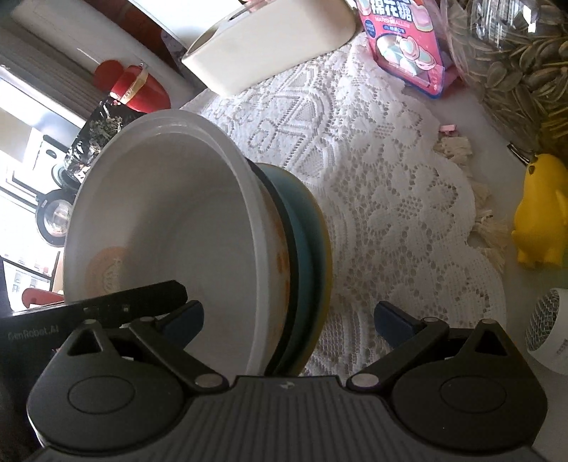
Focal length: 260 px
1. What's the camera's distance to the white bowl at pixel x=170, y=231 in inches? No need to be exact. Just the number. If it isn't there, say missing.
6
